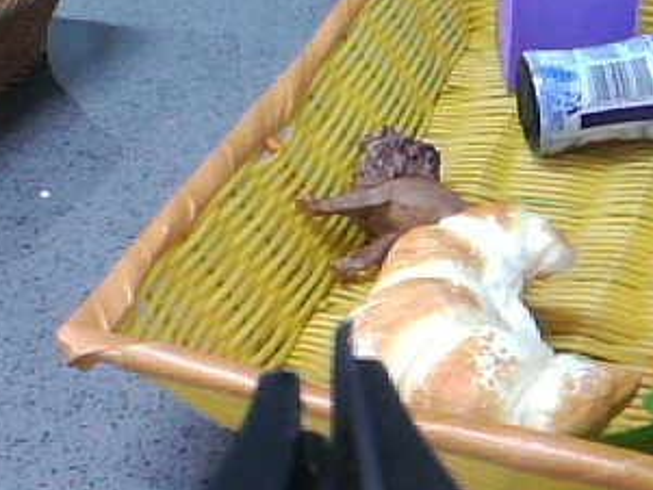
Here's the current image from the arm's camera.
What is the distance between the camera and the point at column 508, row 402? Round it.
30 centimetres
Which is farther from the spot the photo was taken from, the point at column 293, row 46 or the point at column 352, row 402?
the point at column 293, row 46
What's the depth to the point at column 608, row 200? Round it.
46 centimetres
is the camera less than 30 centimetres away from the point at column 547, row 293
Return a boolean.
false
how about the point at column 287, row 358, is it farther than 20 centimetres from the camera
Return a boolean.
true
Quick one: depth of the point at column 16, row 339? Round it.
42 centimetres
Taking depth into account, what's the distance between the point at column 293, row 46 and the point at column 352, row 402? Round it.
54 centimetres
